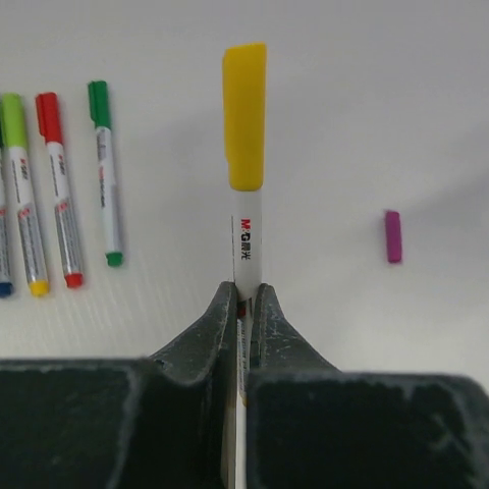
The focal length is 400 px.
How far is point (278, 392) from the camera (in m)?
0.033
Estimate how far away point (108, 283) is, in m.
0.252
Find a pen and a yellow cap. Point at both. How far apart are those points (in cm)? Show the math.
Pen: pixel (11, 112), depth: about 26.2 cm
Yellow cap: pixel (245, 61), depth: about 10.6 cm
Offset in the image plane: about 16.9 cm
Depth offset = 26.2 - 10.6 = 15.6 cm
Distance = sqrt(offset in the image plane^2 + depth offset^2) = sqrt(16.9^2 + 15.6^2) = 23.0 cm
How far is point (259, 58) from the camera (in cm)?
10.6
